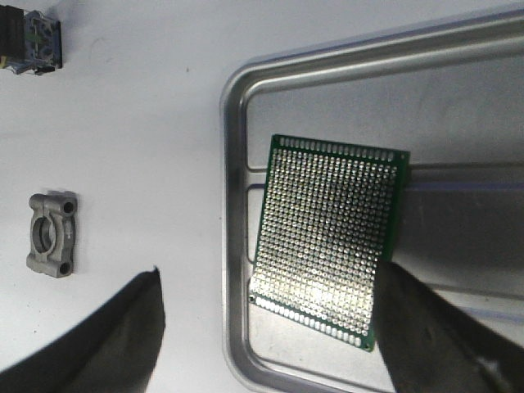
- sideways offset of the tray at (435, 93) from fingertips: 0.060 m right
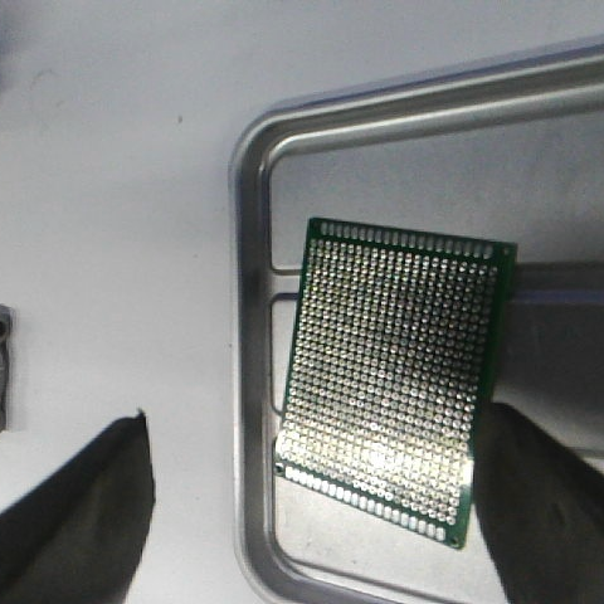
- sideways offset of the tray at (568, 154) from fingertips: 0.060 m right
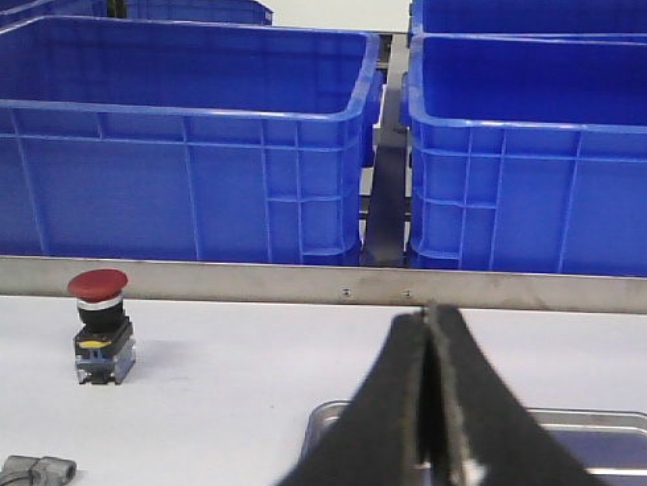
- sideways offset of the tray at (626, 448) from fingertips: 0.130 m right
